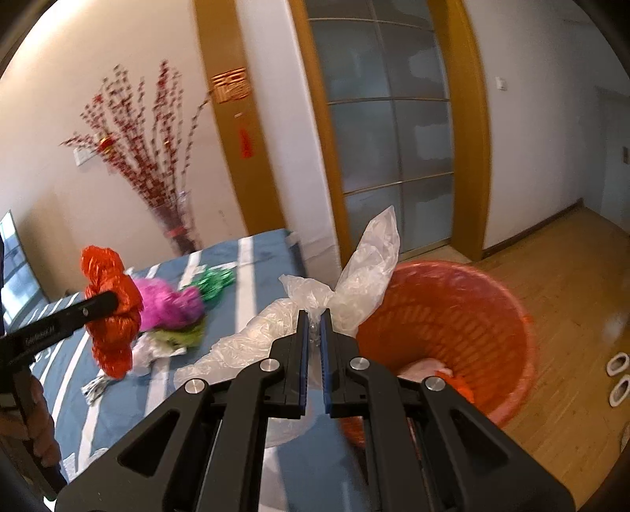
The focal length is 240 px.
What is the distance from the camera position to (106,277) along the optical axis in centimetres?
16.0

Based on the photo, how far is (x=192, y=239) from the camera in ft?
2.034

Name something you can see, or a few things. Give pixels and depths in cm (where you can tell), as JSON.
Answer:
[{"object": "clear bag", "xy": [354, 272]}, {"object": "basket", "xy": [492, 307], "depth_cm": 28.8}, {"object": "wood floor", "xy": [571, 276]}]

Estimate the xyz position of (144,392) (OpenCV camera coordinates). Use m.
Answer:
(-0.220, 0.176, 0.219)

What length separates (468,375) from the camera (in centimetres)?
33.3

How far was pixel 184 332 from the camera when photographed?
0.298 meters

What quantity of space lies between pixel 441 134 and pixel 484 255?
890 mm

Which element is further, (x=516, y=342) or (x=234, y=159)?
(x=234, y=159)

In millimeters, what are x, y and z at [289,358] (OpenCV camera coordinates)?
(-9, 37, 82)

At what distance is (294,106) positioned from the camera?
0.779 m

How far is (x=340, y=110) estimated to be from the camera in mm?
1090

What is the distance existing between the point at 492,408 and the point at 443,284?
0.213 m

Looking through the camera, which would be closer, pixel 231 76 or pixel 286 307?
pixel 286 307

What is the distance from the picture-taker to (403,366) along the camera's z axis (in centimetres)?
44.5

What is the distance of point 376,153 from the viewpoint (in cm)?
123.9

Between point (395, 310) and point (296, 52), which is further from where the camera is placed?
point (296, 52)

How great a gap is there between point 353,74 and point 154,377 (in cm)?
140.8

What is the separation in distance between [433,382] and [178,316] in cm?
32.8
